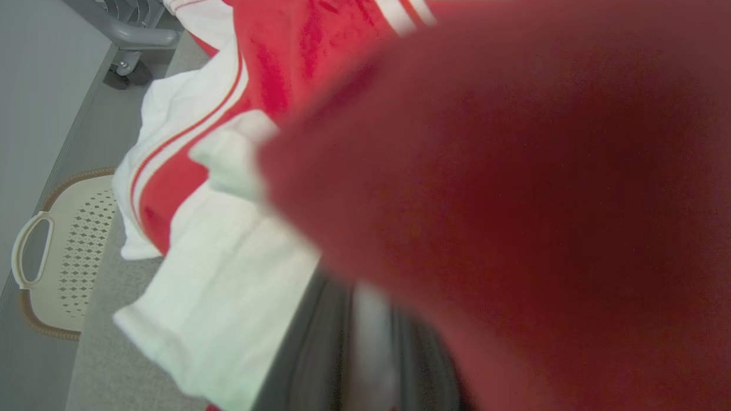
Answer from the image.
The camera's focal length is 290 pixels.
Along the camera's optical axis, how much farther is the surface at x=87, y=133 than the surface at x=75, y=211?
16.3 cm
What's the depth of the surface at x=83, y=78 in this frame?
55.4 cm
For the log: distance between the surface at x=112, y=244 and the surface at x=75, y=211?
44.8 cm
In this picture, how far from the camera is the surface at x=60, y=179?
54.8 cm
what is distance between the surface at x=87, y=133 and the surface at x=69, y=299
40.2 cm
Less than 28 cm from the camera: is that where the surface at x=69, y=299 is? True or false?
false
How far off is the surface at x=186, y=50 from the surface at x=83, y=78?
58.9 cm
Does the surface at x=186, y=50 appear closer to the camera than the surface at x=112, y=244 in this picture? True or false?
false
